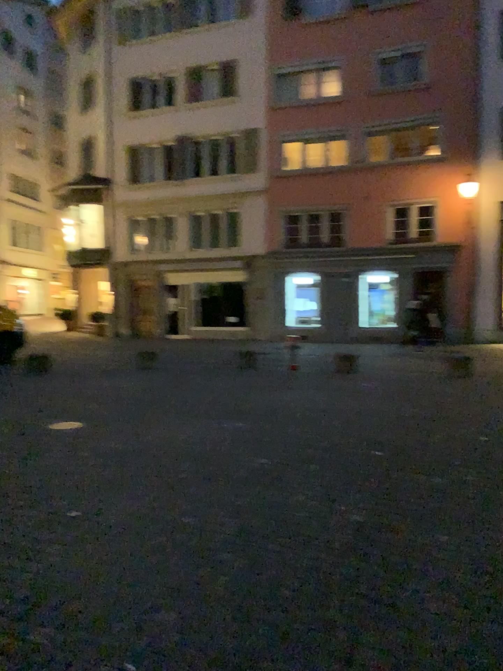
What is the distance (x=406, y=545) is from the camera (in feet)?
9.59

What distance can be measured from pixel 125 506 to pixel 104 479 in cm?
57

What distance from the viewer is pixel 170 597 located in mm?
2459

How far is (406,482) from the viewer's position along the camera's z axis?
3.86 metres

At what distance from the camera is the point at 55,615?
2.33m

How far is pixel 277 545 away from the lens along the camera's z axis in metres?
2.96

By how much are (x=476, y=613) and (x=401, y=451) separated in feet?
7.63

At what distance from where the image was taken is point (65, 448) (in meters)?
4.84

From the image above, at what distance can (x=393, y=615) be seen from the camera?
229 centimetres

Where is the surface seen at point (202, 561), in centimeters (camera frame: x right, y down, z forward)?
(-24, 117, 279)

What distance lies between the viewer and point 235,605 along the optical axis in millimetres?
2391

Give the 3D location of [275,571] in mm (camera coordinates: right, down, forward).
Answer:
(119, 1175, 2682)

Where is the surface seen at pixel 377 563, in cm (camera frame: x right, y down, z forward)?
(63, 116, 274)

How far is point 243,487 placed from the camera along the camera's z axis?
12.6 ft
